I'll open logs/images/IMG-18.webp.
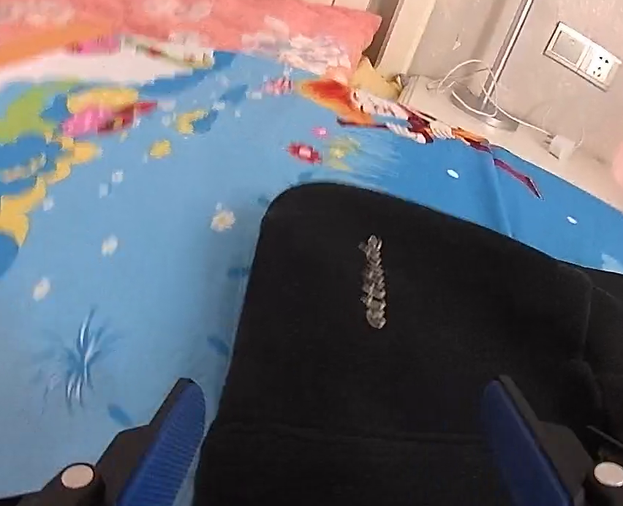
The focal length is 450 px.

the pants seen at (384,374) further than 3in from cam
yep

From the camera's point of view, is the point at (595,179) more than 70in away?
nope

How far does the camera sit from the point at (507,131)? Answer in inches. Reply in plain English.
I'd say 30.6in.

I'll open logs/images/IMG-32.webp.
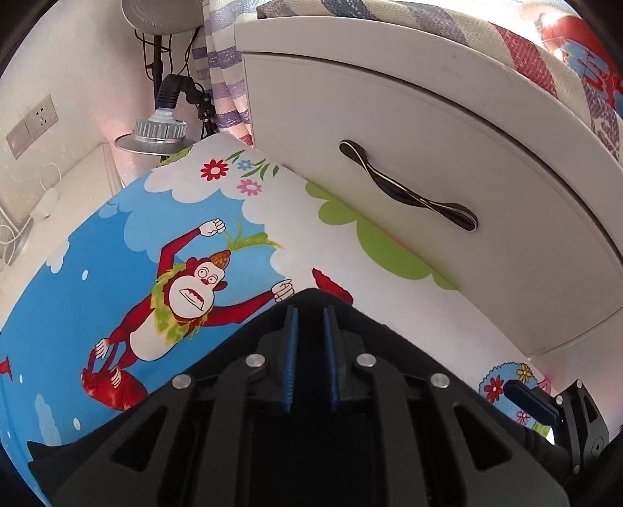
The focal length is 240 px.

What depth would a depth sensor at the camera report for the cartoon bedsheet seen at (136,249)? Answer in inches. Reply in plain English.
Roughly 7.8in from the viewpoint.

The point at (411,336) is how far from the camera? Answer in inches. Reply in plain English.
About 6.5in from the camera.

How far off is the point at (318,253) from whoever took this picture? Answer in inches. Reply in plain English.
8.0in.

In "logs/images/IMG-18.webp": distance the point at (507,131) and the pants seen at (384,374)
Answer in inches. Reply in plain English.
My estimate is 29.6in.

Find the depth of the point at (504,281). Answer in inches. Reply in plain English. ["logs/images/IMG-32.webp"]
Its depth is about 5.7in.

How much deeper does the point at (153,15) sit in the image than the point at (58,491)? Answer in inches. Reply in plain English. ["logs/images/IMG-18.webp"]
Estimated 23.7in.

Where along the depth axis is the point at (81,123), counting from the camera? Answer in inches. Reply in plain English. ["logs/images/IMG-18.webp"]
Looks like 13.9in.

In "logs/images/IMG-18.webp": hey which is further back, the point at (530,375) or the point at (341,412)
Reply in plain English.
The point at (530,375) is the more distant one.

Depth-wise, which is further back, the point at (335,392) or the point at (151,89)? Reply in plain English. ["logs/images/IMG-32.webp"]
the point at (151,89)

